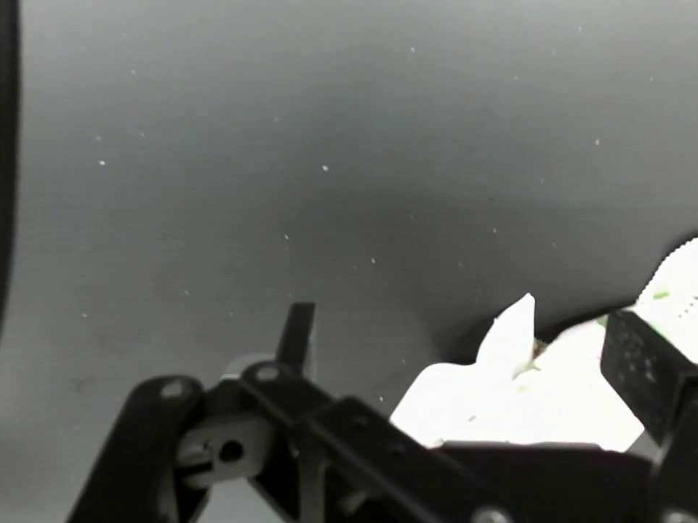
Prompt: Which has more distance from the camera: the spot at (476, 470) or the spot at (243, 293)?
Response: The spot at (243, 293).

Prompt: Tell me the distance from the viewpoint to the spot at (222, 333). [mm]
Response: 330 mm.

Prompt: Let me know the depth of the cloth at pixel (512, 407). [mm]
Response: 315 mm.

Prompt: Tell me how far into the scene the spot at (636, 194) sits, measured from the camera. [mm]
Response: 292 mm.

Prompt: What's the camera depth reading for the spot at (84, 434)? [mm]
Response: 358 mm.

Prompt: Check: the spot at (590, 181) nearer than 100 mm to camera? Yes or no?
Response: No.

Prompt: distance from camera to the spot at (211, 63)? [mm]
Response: 276 mm.

